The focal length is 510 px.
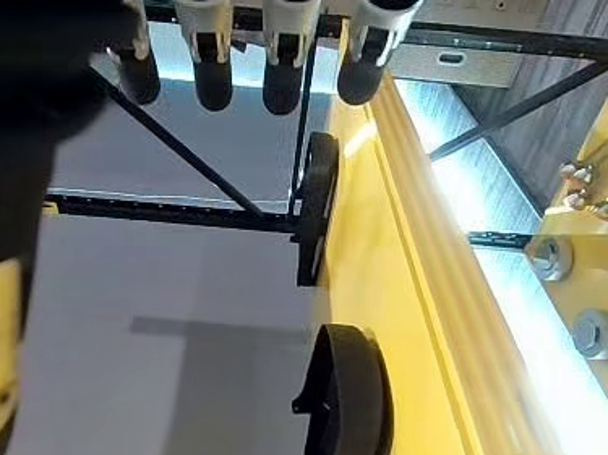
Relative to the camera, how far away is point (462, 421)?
12.13 inches

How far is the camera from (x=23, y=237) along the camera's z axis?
0.212ft

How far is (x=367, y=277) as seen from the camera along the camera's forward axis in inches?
22.63

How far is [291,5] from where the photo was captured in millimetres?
141

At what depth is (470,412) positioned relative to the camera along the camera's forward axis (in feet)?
0.993

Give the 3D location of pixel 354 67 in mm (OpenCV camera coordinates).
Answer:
(17, -57, 189)

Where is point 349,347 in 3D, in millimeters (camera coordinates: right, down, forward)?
(41, 113, 491)

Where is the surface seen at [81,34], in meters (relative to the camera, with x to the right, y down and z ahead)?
(-0.026, -0.022, 0.057)

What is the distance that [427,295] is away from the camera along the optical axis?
1.278 ft

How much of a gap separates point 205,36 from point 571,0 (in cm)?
156.4

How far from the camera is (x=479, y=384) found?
1.053ft

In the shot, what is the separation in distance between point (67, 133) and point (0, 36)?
0.053 feet

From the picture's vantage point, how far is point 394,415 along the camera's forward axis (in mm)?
424

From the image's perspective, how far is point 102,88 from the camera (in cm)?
6.9
